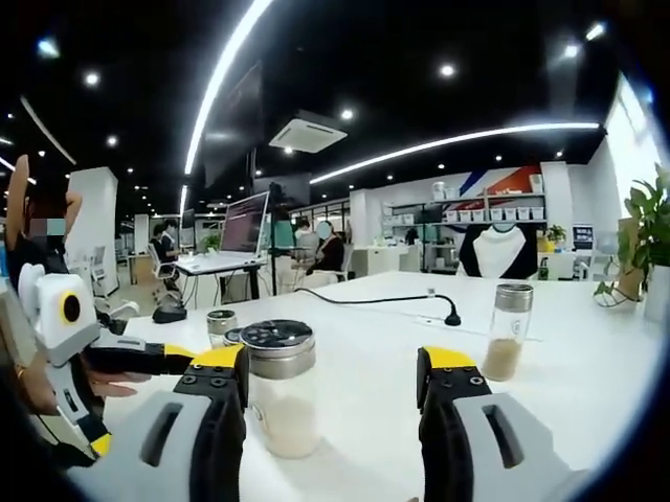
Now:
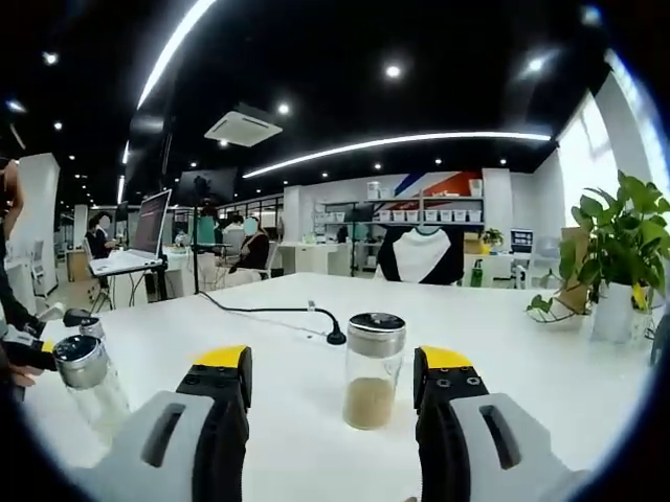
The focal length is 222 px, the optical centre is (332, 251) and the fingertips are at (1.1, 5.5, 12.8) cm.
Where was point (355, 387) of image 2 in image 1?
[494, 346]
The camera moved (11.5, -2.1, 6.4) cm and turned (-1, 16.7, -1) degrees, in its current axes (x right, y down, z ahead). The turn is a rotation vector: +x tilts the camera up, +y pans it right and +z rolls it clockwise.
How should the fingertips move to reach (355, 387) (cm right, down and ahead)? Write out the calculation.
Same point in image 1: (494, 346)
Lens distortion: too large to triangulate
Estimated depth ≈ 18.3 cm
Right of the camera ≈ 2.2 cm
Down from the camera ≈ 13.1 cm
From the fingertips = (right, down, depth) - fingertips = (2.2, 13.1, 18.3) - (1.1, 5.5, 12.8) = (1.1, 7.6, 5.5) cm
Between the fingers? no
